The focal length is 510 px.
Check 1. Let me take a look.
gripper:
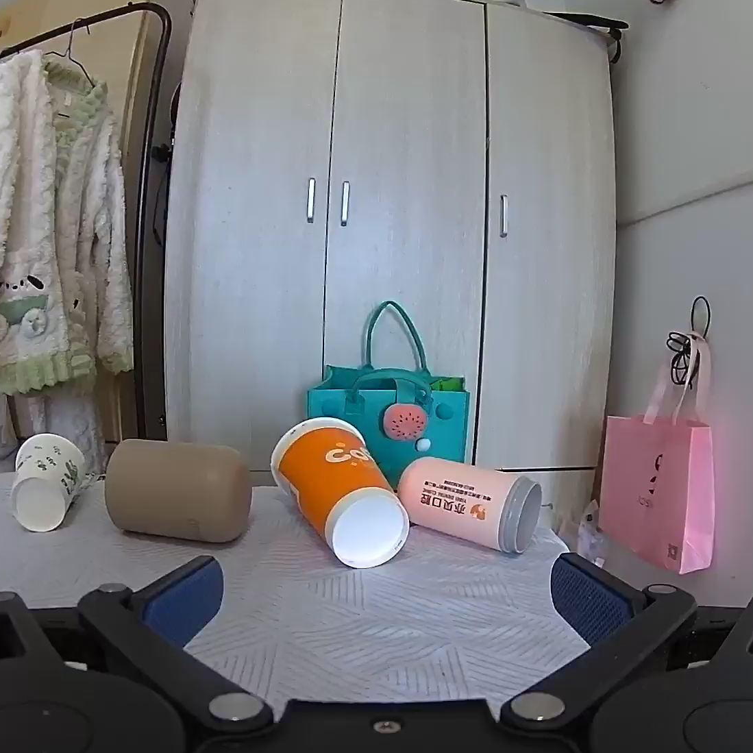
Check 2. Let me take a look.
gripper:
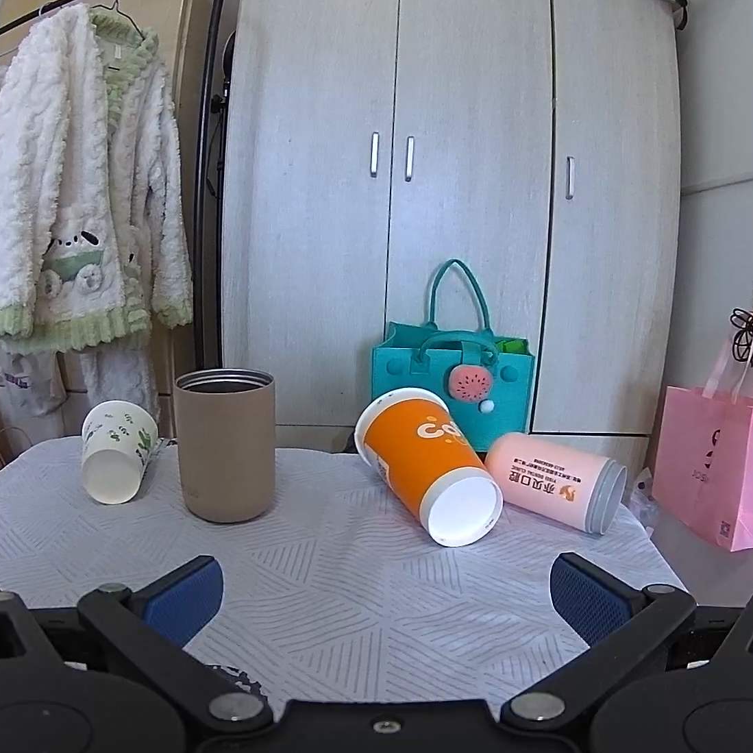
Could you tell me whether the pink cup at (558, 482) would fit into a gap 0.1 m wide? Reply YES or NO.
YES
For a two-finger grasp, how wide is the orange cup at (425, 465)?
roughly 0.069 m
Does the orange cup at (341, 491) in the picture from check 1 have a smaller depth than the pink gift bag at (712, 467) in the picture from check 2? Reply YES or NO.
YES
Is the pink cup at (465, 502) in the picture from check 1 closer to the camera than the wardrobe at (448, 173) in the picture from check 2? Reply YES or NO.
YES
